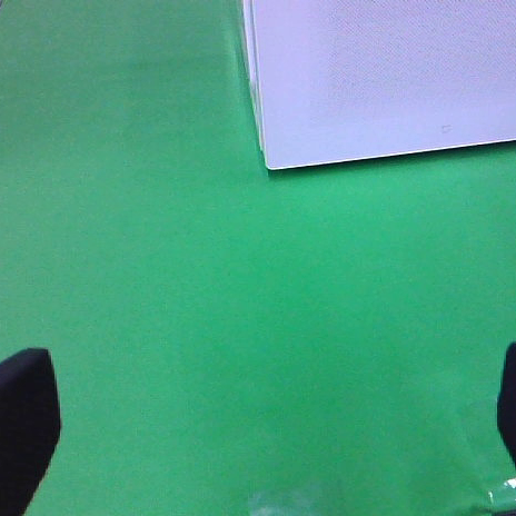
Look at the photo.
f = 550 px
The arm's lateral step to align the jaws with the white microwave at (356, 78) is 2.6 inches to the right.
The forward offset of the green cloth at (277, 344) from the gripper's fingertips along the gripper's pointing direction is 10.0 inches.
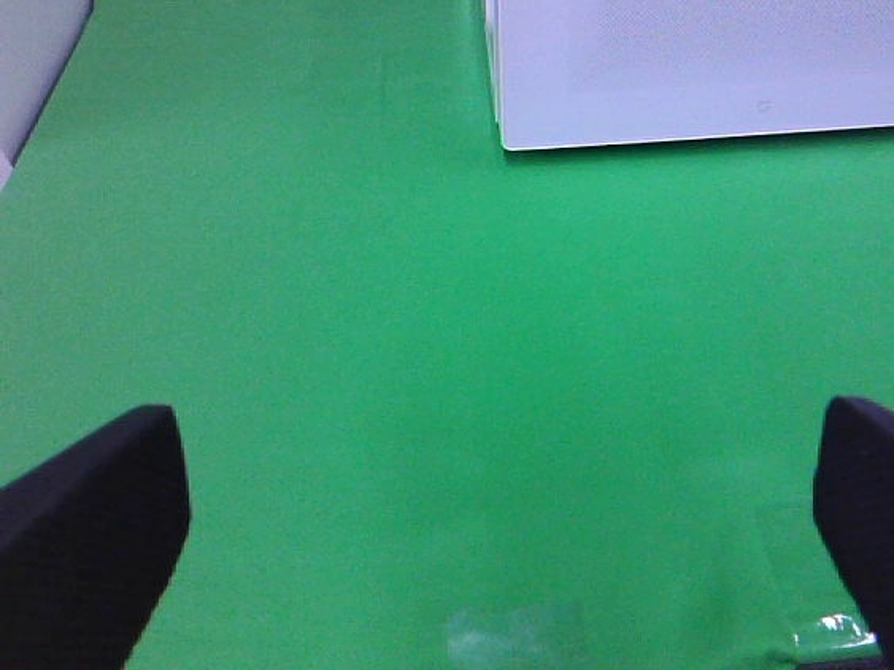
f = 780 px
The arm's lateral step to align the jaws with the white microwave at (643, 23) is 3.4 inches to the right.
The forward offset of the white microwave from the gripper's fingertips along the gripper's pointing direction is 14.8 inches.
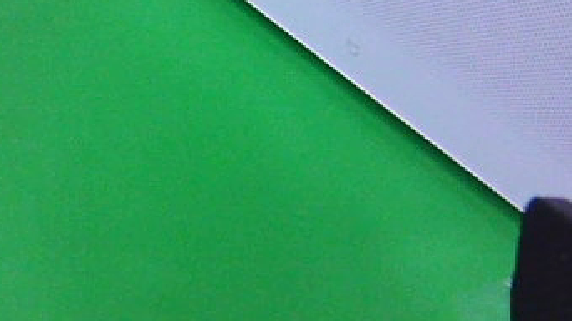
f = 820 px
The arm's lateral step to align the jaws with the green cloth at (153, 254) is 0.5 inches to the left.
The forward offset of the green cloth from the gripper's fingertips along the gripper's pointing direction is 9.0 inches.
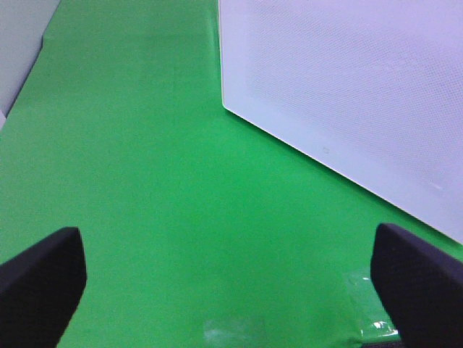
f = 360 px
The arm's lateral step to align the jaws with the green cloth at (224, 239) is 0.1 inches to the left.
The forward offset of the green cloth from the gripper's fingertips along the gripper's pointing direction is 9.4 inches.
